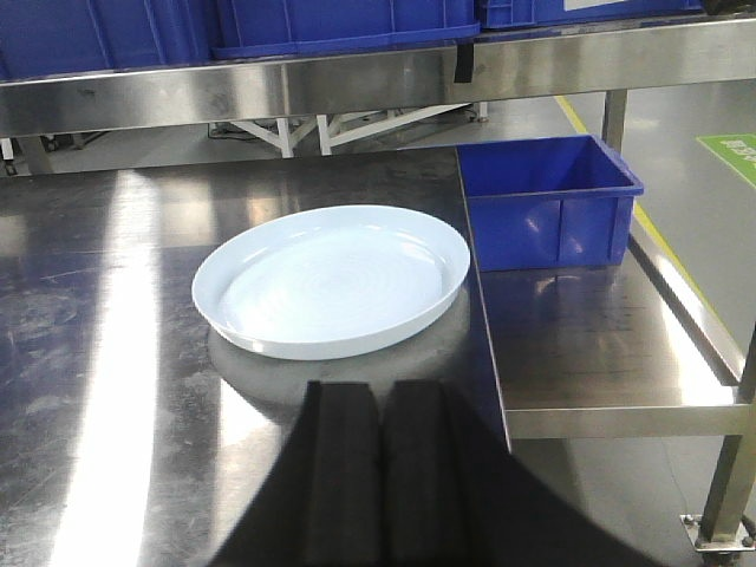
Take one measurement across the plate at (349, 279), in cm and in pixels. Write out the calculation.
Real size ≈ 17.3 cm
Edge pixels: (194, 302), (468, 263)
Size in the image = √((468 - 194)² + (302 - 263)²) = 277 px
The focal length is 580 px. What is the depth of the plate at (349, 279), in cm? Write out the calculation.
Distance from the camera = focal length · real size / size in the image = 580 · 17.3 / 277 = 36.2 cm
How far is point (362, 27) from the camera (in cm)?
74.7
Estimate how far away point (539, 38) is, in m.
0.57
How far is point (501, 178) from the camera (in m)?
1.38
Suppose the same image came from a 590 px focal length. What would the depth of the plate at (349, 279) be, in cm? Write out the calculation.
Distance from the camera = focal length · real size / size in the image = 590 · 17.3 / 277 = 36.8 cm
